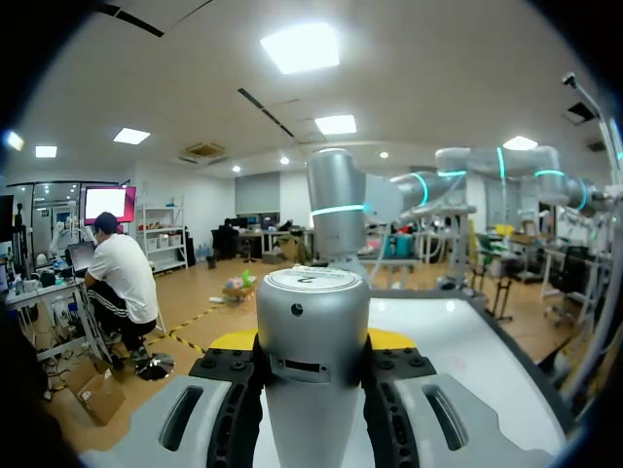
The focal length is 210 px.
Which is further into the scene, the probe @ (312, 321) or point (216, 141)?
a) the probe @ (312, 321)
b) point (216, 141)
b) point (216, 141)
does the camera sit more than 20 feet from point (144, 213)
a) No
b) Yes
a) No
Check if point (355, 257) is closer to camera than point (408, 135).
a) Yes
b) No
a) Yes
Find which of point (479, 337) and point (164, 189) lies farther from the camera.
a) point (164, 189)
b) point (479, 337)
a) point (164, 189)
please estimate depth for point (164, 332)
a) 7.6 feet
b) 4.9 feet
b) 4.9 feet
